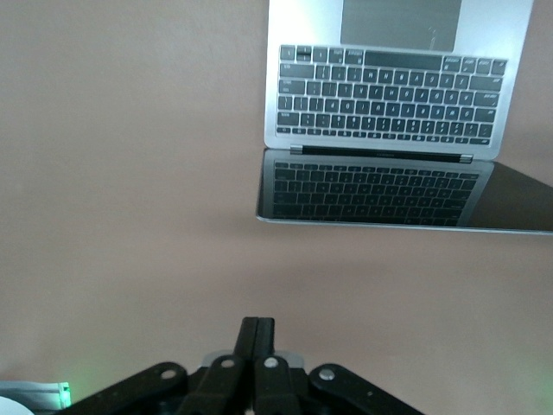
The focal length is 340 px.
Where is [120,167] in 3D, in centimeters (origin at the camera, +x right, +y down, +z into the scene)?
(-20.1, -5.6, 42.1)

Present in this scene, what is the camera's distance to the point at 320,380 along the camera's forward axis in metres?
0.11

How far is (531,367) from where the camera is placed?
0.52 m

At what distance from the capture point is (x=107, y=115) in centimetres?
40.5

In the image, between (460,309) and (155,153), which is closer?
(155,153)

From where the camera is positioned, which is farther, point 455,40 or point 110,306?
point 110,306

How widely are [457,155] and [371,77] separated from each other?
15.0 centimetres

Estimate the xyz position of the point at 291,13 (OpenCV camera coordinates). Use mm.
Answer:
(14, -224, 376)

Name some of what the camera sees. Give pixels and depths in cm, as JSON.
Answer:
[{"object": "laptop", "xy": [397, 96], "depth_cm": 40.2}]

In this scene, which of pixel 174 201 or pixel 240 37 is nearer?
pixel 240 37

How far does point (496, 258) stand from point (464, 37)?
29.5 centimetres

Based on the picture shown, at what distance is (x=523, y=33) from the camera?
1.275 ft

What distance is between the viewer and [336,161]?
0.39 metres

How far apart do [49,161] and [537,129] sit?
0.62 meters

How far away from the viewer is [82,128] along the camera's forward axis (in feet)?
1.34

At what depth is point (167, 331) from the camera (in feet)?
1.59

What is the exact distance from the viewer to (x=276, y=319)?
48.4cm

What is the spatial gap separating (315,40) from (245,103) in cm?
10.8
